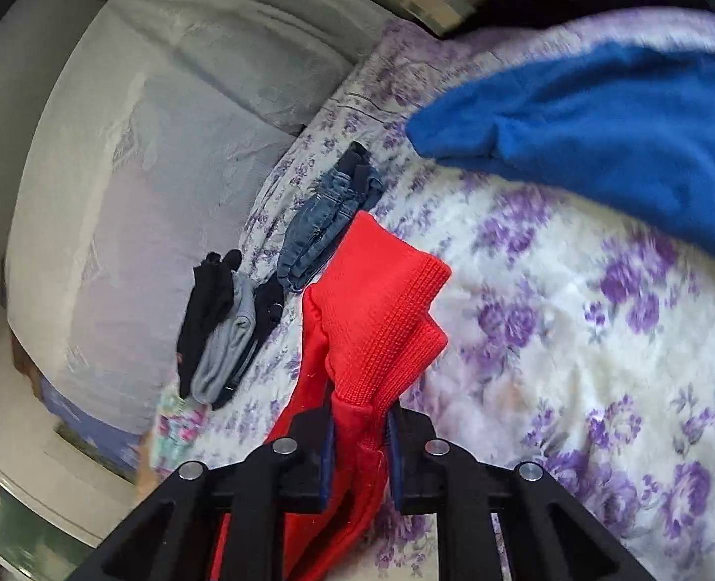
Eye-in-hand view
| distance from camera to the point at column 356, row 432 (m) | 0.092 |
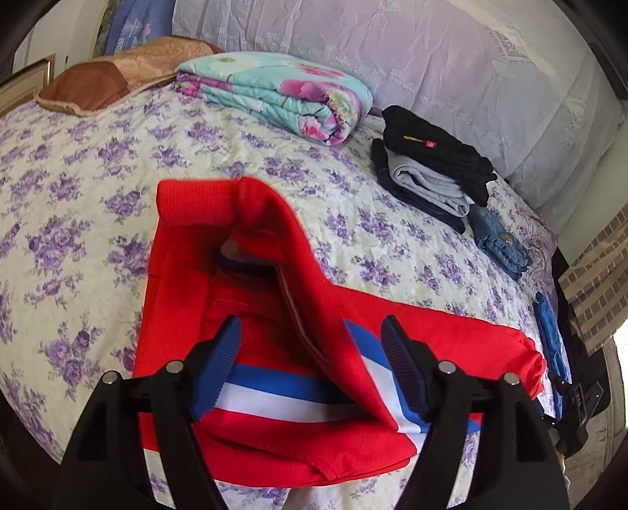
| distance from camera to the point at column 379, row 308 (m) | 0.225 |
